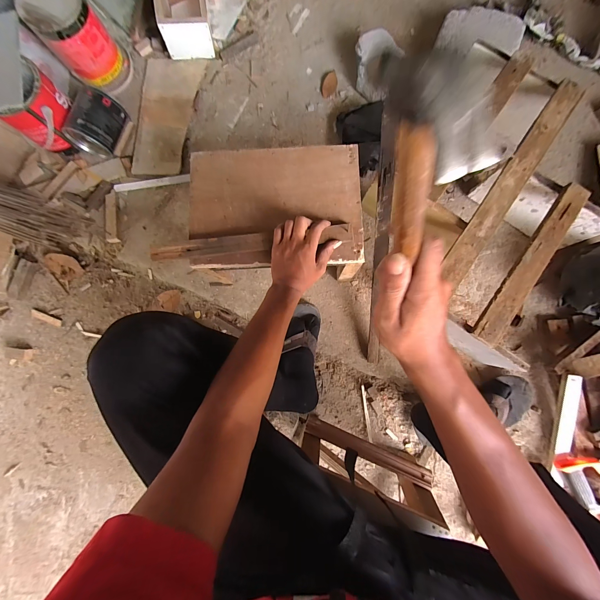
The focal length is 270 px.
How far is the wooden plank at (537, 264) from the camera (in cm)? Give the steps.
Endpoints: (583, 187), (482, 340)
Actual span ≈ 35.2 cm
Apparent span = √((583 - 482)² + (340 - 187)²) = 183 px
Depth = focal length · actual span / apparent span = 270 · 35.2 / 183 = 51.9 cm
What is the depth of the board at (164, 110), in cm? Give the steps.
Endpoints: (177, 60), (158, 176)
Actual span ≈ 32.4 cm
Apparent span = √((177 - 158)² + (176 - 60)²) = 118 px
Depth = focal length · actual span / apparent span = 270 · 32.4 / 118 = 74.1 cm
